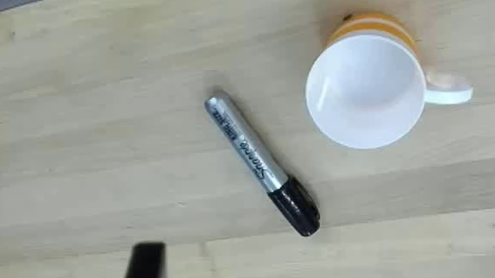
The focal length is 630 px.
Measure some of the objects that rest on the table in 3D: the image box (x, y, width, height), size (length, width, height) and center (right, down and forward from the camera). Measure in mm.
1. white and orange mug: [306, 13, 167, 135]; [86, 75, 83]; [87, -42, 435] mm
2. silver marker pen: [204, 90, 116, 147]; [136, 23, 21]; [15, 19, 512] mm

